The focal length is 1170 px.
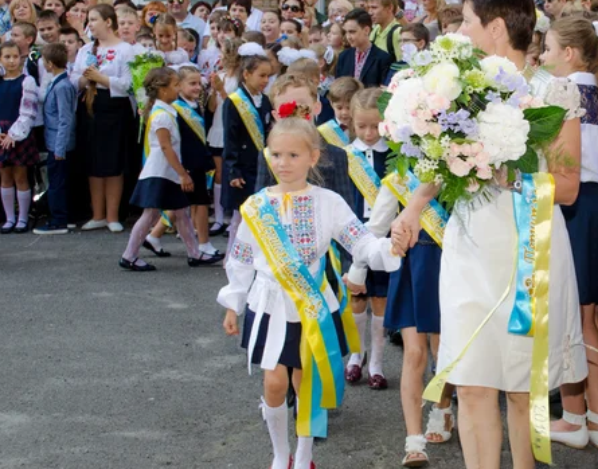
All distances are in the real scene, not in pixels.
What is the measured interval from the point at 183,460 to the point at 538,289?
209 cm

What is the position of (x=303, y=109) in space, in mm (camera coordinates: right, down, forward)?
(22, -682, 6386)

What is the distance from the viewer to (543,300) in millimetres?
4264

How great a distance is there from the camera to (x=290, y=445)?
5.77 meters

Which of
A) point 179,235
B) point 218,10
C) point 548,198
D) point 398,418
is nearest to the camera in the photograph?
point 548,198

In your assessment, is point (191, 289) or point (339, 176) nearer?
point (339, 176)

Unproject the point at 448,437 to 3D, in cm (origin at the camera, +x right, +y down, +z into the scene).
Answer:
(74, 100, 578)

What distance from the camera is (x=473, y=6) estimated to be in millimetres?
4584

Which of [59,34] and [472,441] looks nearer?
[472,441]

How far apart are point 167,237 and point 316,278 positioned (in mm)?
6663

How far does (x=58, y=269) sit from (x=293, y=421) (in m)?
4.47

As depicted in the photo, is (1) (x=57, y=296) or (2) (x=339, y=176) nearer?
(2) (x=339, y=176)

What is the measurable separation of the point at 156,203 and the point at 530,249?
587 cm

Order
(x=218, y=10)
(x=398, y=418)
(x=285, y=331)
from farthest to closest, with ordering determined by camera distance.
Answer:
(x=218, y=10) → (x=398, y=418) → (x=285, y=331)

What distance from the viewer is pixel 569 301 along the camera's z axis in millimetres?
4537

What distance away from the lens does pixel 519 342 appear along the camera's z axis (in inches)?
169

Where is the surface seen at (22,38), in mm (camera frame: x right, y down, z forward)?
(-2914, -2066, 12260)

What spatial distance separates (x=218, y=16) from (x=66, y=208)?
2.58 meters

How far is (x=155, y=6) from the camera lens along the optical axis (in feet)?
47.0

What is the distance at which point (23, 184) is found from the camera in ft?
39.3

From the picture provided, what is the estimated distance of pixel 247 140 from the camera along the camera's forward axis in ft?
30.0

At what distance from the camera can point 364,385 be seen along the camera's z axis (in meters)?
6.73

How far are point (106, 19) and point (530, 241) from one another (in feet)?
27.2
